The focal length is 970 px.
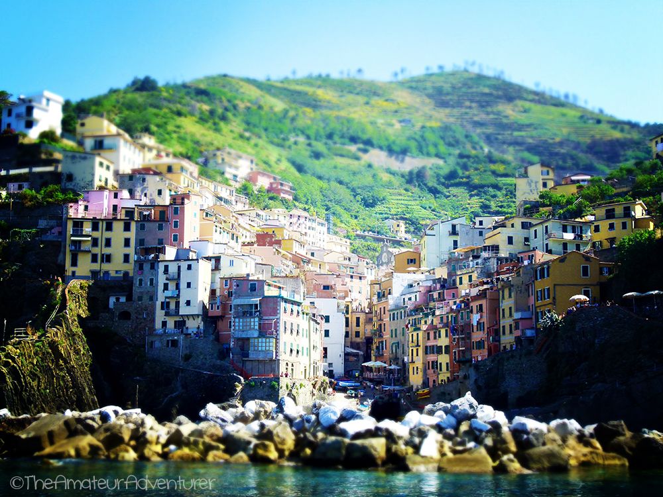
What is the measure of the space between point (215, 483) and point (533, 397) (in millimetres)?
28128

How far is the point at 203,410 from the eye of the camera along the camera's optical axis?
221 ft

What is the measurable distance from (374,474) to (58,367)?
33808mm

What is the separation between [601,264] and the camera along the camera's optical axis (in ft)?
244

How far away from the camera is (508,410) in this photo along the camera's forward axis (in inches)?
2662

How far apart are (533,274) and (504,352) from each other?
7.16m

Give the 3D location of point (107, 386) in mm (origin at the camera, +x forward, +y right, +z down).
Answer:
(78188, -18050, 11118)

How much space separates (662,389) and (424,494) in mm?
20812

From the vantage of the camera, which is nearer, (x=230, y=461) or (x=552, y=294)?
(x=230, y=461)

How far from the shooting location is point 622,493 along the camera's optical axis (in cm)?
4466

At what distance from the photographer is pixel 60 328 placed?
78.1 m

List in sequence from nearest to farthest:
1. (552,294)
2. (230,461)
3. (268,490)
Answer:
(268,490)
(230,461)
(552,294)

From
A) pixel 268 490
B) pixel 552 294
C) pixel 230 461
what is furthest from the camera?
pixel 552 294

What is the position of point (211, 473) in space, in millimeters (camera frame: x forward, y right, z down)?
(50812, -6255, 11765)

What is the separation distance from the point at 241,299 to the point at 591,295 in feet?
90.9

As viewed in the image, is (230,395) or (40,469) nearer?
(40,469)

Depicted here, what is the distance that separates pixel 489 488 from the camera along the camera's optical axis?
46531mm

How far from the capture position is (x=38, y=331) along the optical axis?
7812 centimetres

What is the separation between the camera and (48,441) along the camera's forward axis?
58000 millimetres

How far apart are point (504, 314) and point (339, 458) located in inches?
1134

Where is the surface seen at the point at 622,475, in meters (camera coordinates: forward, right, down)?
(49.72, 14.87, 11.61)

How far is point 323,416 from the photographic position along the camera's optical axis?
2372 inches

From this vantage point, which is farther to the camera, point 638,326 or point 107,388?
point 107,388
